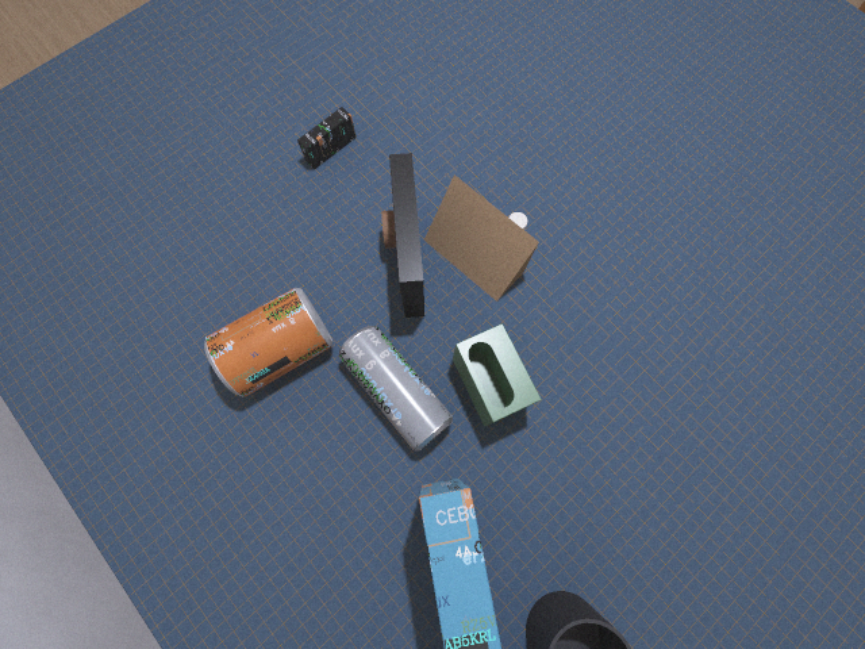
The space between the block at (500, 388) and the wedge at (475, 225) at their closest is 5 cm.
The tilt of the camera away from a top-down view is 16 degrees.
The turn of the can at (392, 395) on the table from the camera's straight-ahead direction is 41 degrees.
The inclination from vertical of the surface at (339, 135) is 0 degrees.
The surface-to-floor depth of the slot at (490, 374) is 5 cm.
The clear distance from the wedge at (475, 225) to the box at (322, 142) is 16 cm.
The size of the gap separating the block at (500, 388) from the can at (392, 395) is 3 cm.
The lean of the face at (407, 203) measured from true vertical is 90 degrees.
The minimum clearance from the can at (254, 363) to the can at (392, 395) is 1 cm.
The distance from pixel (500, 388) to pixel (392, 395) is 12 cm.
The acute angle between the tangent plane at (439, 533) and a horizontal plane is 0 degrees.
